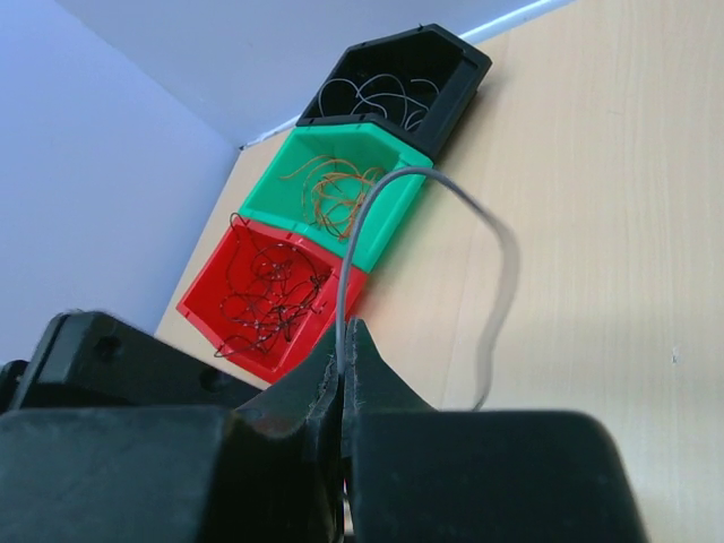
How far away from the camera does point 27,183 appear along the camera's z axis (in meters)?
0.60

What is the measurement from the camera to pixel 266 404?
0.262ft

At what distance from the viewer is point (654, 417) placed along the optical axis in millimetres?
231

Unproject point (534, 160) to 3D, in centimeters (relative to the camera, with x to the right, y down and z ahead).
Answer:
(14.0, -9.4, 36.7)

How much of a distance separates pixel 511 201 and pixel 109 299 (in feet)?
1.96

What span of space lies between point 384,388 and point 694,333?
22.9 cm

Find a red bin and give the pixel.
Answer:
[277, 362]

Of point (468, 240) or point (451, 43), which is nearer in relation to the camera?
point (468, 240)

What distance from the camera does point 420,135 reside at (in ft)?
1.33

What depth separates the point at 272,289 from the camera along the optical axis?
0.50 meters

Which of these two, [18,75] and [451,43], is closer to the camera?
[451,43]

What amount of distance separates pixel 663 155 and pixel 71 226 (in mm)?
711

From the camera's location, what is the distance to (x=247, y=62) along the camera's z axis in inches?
26.27

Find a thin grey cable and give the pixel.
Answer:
[362,208]

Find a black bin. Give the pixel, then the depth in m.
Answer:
[458, 96], 0.417 m

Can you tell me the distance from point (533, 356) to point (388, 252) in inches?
6.98

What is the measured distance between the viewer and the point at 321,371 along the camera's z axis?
9.8cm

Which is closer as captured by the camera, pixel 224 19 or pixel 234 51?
pixel 224 19

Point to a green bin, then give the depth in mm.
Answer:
(386, 226), 391 mm

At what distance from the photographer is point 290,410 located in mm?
77

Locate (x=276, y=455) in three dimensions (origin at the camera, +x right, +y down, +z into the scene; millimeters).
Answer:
(-9, 18, 44)
